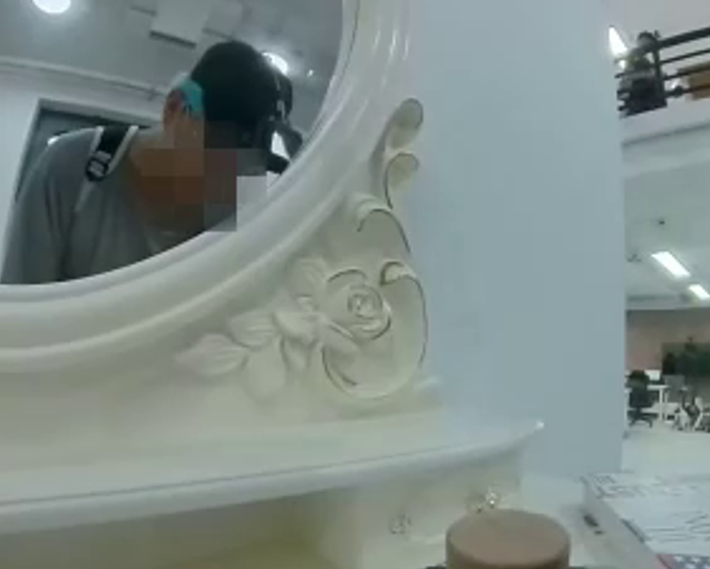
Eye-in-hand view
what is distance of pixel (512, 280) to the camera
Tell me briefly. Roughly 19.8 inches from the viewpoint.
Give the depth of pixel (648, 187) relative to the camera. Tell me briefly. Depth: 114.2 inches.
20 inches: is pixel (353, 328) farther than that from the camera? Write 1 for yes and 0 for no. 0
